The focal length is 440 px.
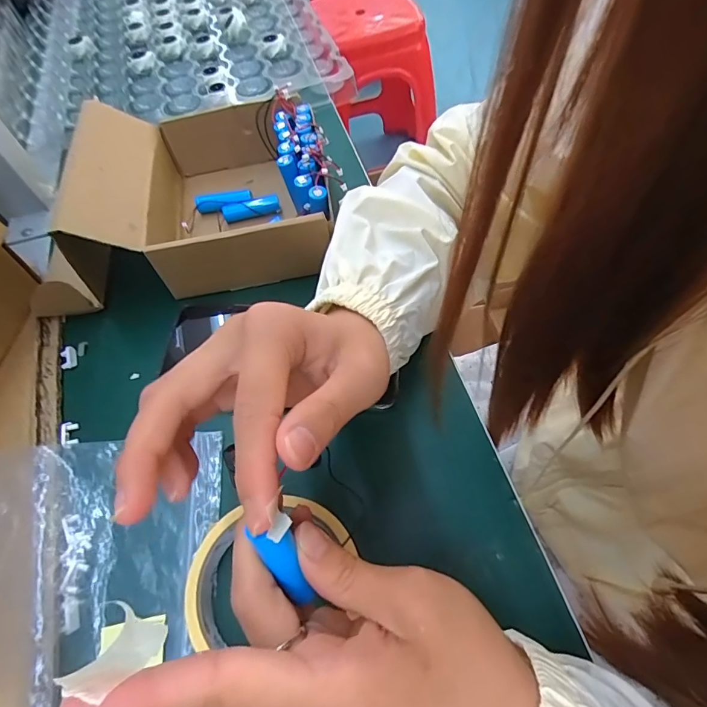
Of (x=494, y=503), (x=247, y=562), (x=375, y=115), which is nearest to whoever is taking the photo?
(x=247, y=562)

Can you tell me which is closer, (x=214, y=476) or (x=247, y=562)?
(x=247, y=562)

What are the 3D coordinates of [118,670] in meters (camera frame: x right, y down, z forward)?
(-0.069, 0.093, 0.128)

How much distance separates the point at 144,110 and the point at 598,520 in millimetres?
618

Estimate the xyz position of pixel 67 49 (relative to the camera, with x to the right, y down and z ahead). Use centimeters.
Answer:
(-37.4, -39.8, 58.1)

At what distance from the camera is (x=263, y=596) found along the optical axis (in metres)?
0.156

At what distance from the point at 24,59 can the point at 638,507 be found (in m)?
0.821

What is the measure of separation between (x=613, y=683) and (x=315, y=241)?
30.1cm

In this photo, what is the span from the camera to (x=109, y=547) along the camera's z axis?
26.3cm

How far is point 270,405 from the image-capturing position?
0.161 meters

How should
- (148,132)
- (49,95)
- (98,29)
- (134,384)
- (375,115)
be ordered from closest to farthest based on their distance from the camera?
(134,384), (148,132), (49,95), (98,29), (375,115)

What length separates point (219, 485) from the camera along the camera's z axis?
0.904ft

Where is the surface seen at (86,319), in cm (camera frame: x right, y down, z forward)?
(-21.6, -2.8, 35.4)

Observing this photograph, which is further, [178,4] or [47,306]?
[178,4]

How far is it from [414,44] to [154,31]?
75.8 cm

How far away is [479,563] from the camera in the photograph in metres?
0.242

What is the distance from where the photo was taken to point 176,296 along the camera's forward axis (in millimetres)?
353

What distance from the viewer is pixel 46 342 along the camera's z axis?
340mm

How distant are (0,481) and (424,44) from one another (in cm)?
128.2

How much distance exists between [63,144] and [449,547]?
0.537m

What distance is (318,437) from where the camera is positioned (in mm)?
164

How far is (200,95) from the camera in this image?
19.15 inches

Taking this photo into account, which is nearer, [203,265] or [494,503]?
[494,503]
